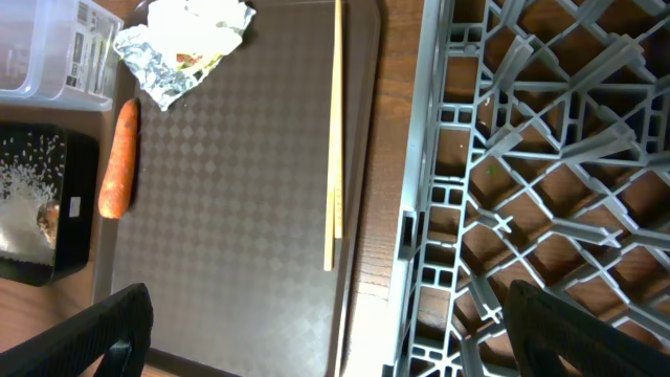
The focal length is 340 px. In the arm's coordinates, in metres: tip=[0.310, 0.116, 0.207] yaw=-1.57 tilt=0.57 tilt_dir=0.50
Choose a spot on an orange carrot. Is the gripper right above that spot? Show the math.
Orange carrot: at (117, 182)
Where the gripper would land: (389, 256)
Gap right in the image ≈ -0.305 m
Gap up in the image ≈ 0.055 m
Image right, in the arm's axes = (cos(yaw), sin(yaw)) = (cos(-1.57), sin(-1.57)) = (0.001, -1.000)
Image up, in the arm's axes = (-sin(yaw), cos(yaw)) = (1.000, 0.001)
Move = gap right * image right + gap up * image up = -0.305 * (0.001, -1.000) + 0.055 * (1.000, 0.001) = (0.055, 0.305) m
Goal = tip + move = (0.310, 0.116) + (0.055, 0.305) = (0.365, 0.421) m
Distance to move = sqrt(0.055^2 + 0.305^2) = 0.310 m
Lined up (within 0.02 m)? 0.310 >= 0.02, so no
